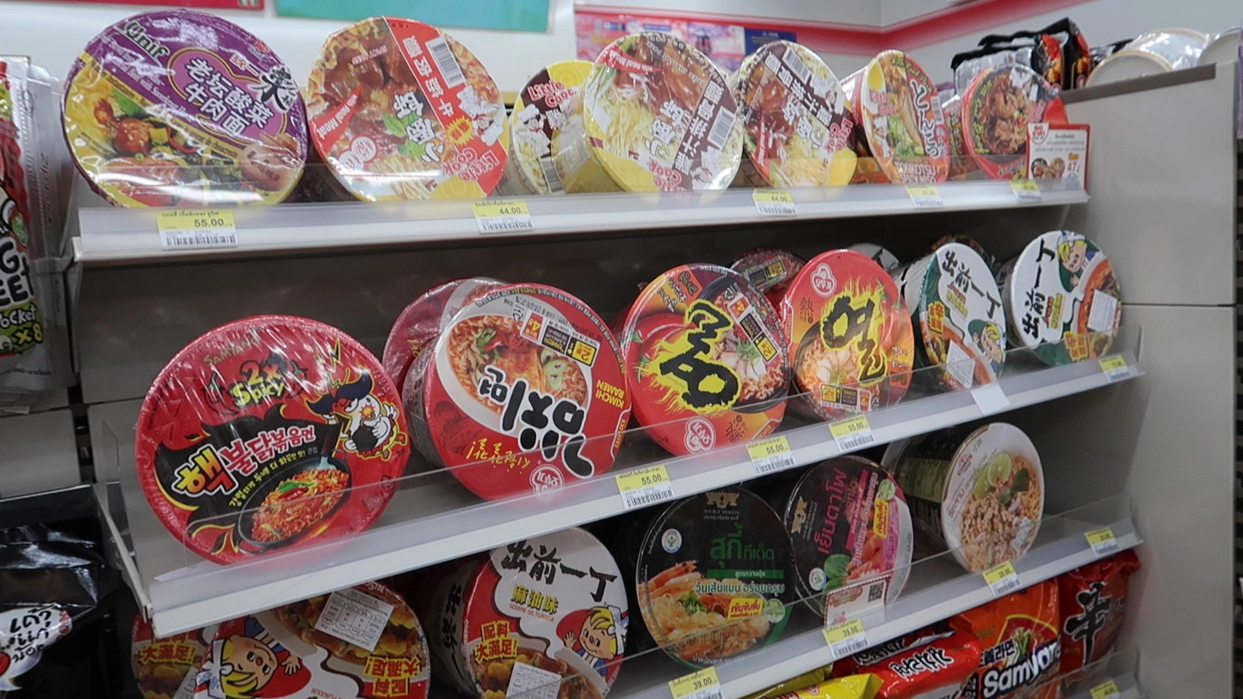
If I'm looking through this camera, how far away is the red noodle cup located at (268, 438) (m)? It's about 0.690 m away.
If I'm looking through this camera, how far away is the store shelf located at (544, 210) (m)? It's about 0.780 m away.
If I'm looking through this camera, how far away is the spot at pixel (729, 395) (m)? It's about 0.872 m away.
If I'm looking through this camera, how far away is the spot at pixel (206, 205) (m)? It's about 0.678 m away.
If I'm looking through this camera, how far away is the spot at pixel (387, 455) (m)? It's about 0.727 m away.
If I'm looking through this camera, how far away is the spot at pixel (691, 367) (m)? It's about 0.862 m away.
